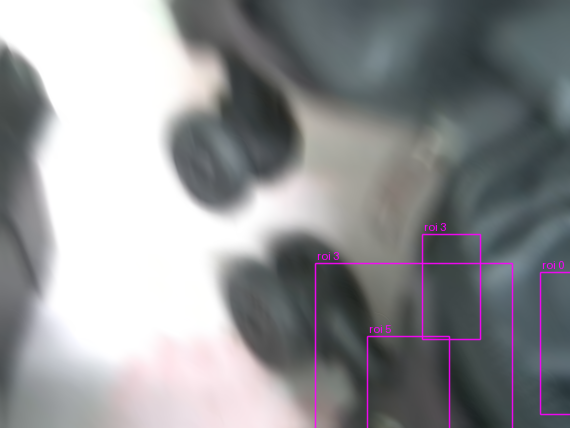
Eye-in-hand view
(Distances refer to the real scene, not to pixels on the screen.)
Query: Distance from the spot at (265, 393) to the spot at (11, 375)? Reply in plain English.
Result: Measured in 3D, the distance from the spot at (11, 375) to the spot at (265, 393) is 12.1 centimeters.
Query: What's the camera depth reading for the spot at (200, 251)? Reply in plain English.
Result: The image puts the spot at (200, 251) at a depth of 25.1 centimeters.
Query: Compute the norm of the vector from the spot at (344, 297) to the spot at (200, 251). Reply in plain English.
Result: The spot at (344, 297) and the spot at (200, 251) are 9.7 centimeters apart.
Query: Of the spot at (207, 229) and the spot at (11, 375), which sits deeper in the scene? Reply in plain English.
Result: Checking the spot at (207, 229) against the spot at (11, 375), the farther from the camera turns out to be the spot at (207, 229).
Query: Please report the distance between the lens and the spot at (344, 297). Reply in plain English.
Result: The spot at (344, 297) is at a depth of 18.4 centimeters.
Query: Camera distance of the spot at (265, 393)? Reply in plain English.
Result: Relative to the camera, the spot at (265, 393) sits at a depth of 20.9 centimeters.
